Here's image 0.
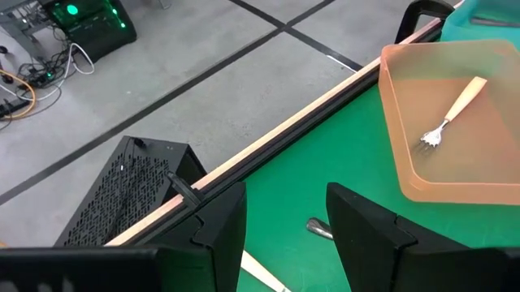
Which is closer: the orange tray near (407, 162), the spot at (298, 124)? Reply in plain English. In the comparison between the orange tray near (407, 162) and the spot at (298, 124), the closer to the camera is the orange tray near (407, 162).
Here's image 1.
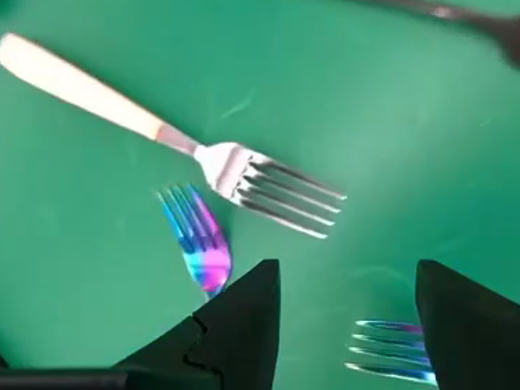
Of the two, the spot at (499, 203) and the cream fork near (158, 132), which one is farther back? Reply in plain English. In this photo, of the spot at (499, 203) and the cream fork near (158, 132), the more distant one is the cream fork near (158, 132).
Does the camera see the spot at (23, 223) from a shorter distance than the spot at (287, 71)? Nope
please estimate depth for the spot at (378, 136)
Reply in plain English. Along the camera's viewing axis, the spot at (378, 136) is 7.6 inches out.
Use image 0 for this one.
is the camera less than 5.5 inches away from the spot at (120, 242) Nope
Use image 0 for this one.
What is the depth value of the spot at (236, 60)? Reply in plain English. The range from the camera to the spot at (236, 60) is 75.8 inches.
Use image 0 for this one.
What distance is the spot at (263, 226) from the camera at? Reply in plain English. The spot at (263, 226) has a depth from the camera of 14.0 inches.
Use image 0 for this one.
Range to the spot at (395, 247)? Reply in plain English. The spot at (395, 247) is at a depth of 2.3 inches.
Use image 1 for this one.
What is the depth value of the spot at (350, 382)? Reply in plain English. The spot at (350, 382) has a depth from the camera of 7.8 inches.
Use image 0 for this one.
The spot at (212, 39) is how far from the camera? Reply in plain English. From where the picture was taken, the spot at (212, 39) is about 83.4 inches away.
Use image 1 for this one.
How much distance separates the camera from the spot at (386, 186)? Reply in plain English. The spot at (386, 186) has a depth from the camera of 7.5 inches.
